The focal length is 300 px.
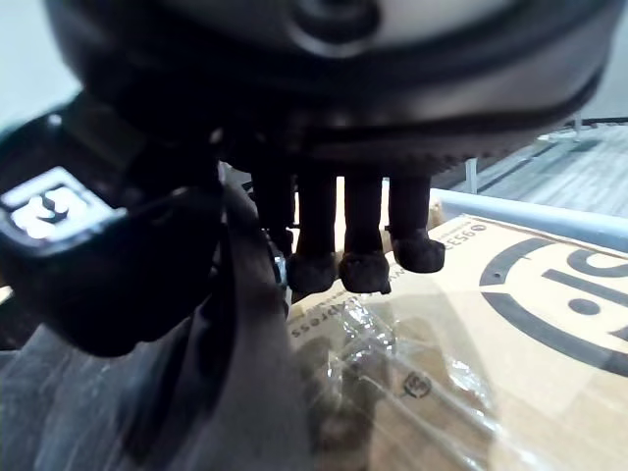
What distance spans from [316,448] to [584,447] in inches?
3.38

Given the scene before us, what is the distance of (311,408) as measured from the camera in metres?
0.117

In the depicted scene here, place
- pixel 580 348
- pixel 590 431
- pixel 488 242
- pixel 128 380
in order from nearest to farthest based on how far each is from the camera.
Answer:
pixel 128 380
pixel 590 431
pixel 580 348
pixel 488 242

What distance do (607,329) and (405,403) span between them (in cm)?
9.2

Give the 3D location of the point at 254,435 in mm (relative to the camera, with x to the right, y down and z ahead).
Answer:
(-15, 42, 64)

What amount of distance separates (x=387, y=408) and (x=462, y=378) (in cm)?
3.3

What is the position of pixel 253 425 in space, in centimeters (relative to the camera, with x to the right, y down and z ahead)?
(-1.5, 4.0, 6.4)

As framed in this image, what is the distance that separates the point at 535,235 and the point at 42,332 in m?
0.256

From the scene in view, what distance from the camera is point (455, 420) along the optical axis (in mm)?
105

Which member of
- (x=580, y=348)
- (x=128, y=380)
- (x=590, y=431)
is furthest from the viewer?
(x=580, y=348)

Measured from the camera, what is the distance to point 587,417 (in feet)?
0.316

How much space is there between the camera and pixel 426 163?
69 millimetres

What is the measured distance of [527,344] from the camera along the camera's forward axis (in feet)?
0.410

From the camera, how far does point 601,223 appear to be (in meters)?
0.172

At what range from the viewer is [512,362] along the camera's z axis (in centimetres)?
12.0

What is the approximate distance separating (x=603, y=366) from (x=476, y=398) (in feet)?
0.165

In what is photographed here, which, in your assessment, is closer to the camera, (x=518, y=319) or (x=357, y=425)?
(x=357, y=425)

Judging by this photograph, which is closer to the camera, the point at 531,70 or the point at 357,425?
the point at 531,70

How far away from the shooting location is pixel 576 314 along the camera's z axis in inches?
5.21

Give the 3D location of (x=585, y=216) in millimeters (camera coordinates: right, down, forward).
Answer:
(163, -16, 181)

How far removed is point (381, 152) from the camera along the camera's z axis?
6.3 cm

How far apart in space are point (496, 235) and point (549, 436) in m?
0.135

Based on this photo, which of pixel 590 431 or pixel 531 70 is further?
pixel 590 431
